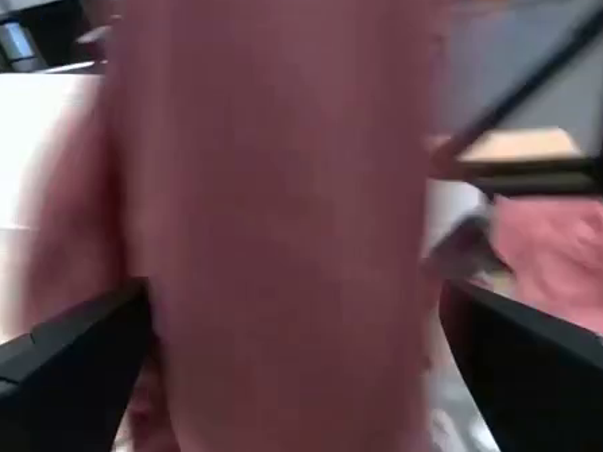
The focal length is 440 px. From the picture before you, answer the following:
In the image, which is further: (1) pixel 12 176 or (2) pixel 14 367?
(1) pixel 12 176

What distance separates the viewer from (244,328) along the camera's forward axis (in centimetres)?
9.1

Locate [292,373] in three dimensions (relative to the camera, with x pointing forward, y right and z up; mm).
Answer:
(93, -2, -31)

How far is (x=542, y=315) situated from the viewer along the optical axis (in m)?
0.09

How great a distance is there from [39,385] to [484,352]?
0.08 m

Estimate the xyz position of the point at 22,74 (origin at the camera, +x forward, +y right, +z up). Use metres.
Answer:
(0.541, -0.371, 0.201)

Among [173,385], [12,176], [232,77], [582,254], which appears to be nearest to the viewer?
[232,77]

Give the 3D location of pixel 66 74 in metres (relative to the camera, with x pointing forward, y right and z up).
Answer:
(0.535, -0.304, 0.196)

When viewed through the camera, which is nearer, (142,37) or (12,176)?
(142,37)

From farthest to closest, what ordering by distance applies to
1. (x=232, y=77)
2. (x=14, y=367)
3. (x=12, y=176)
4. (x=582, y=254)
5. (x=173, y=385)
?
(x=12, y=176) > (x=582, y=254) > (x=173, y=385) > (x=232, y=77) > (x=14, y=367)

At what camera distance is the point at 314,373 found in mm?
93

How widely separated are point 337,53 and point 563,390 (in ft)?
0.22

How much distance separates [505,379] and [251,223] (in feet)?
0.19

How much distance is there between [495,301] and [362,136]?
0.04 meters

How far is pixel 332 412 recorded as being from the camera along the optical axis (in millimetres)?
95

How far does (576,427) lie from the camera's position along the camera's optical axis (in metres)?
0.07

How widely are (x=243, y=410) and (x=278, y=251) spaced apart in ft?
0.13

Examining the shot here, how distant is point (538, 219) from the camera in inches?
19.57

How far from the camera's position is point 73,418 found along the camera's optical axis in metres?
0.07

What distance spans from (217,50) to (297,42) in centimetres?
1.4

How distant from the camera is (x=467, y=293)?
10.0cm

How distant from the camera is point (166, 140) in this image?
0.08 m

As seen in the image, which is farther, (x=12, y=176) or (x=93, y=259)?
(x=12, y=176)
